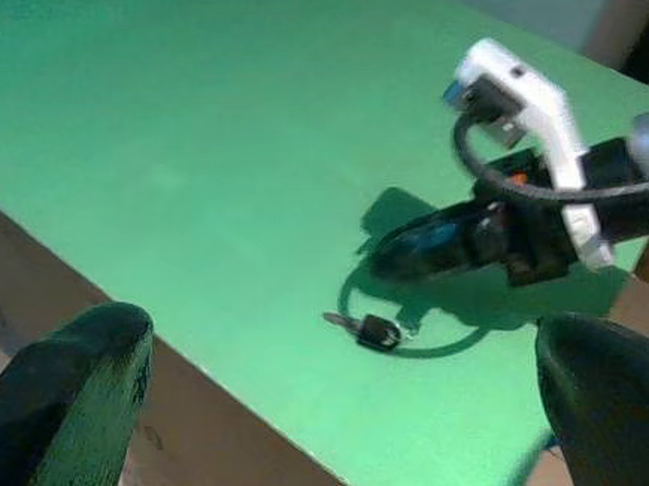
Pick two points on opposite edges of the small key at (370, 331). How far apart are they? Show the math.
True span ≈ 4.3 cm
Edge pixels: (323, 315), (400, 341)
Span in pixels = sqrt((400 - 323)^2 + (341 - 315)^2) = 81 px
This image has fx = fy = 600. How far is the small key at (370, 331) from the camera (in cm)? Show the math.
Distance from the camera = focal length * true span / span in pixels = 600 * 4.3 / 81 = 31.9 cm
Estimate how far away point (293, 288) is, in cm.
34.1
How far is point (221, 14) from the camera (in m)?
0.51
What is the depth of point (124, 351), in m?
0.09
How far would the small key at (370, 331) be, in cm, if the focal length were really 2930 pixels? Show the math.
Distance from the camera = focal length * true span / span in pixels = 2930 * 4.3 / 81 = 155.5 cm
